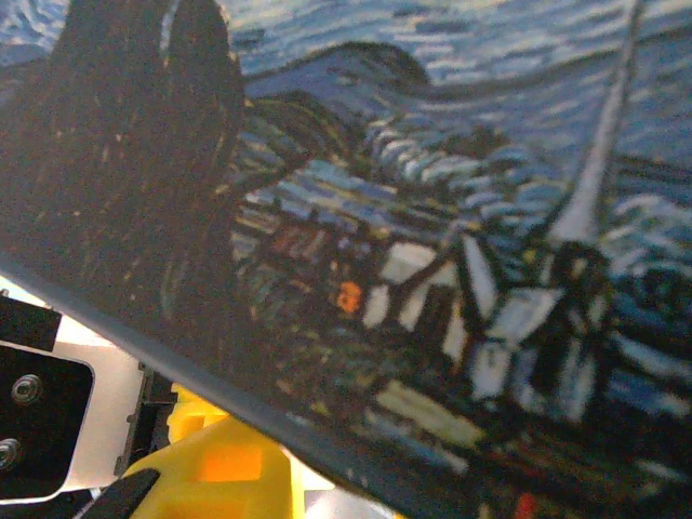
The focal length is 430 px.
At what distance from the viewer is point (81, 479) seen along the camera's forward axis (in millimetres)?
155

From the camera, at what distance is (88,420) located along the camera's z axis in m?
0.153

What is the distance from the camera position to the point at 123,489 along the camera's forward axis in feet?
0.194

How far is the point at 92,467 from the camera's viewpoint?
6.11 inches

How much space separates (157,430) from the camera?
16.6 centimetres

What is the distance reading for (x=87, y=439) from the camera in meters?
0.153

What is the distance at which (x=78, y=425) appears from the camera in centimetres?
15.1

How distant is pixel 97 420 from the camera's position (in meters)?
0.155
